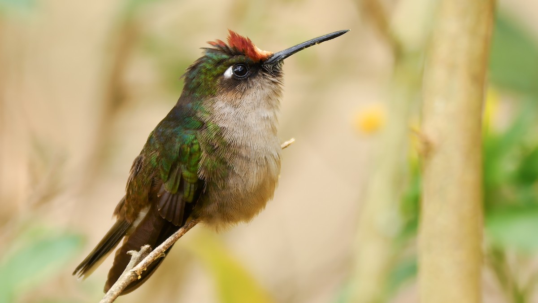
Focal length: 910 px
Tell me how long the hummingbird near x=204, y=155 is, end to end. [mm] 91
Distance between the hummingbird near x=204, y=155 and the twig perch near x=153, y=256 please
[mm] 42
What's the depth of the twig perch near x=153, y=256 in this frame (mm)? 192
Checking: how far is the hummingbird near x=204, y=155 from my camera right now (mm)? 228
